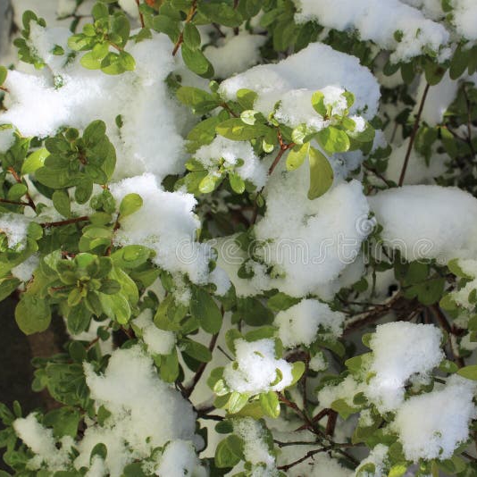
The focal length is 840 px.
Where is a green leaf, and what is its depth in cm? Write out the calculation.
Position in the image: (240, 129)
Edge pixels: (216, 128), (268, 131)
Size in pixels = √((268 - 216)² + (131 - 128)²) = 52 px
Real size ≈ 2.8 cm
Depth = focal length × real size / size in pixels = 840 × 2.8 / 52 = 45.2 cm
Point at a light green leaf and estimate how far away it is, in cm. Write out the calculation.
Position in the image: (319, 173)
Edge pixels: (317, 149), (320, 196)
Size in pixels = √((320 - 317)² + (196 - 149)²) = 47 px
Real size ≈ 2.5 cm
Depth = focal length × real size / size in pixels = 840 × 2.5 / 47 = 44.7 cm
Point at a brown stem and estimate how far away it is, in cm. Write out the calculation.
Position in the image: (414, 135)
Edge pixels: (398, 186), (428, 83)
Size in pixels = √((428 - 398)² + (186 - 83)²) = 107 px
Real size ≈ 7.4 cm
Depth = focal length × real size / size in pixels = 840 × 7.4 / 107 = 58.1 cm
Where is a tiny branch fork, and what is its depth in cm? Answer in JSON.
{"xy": [41, 224], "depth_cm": 44.1}
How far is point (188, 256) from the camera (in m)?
0.446
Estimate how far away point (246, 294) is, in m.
0.521
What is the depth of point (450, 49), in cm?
51.9
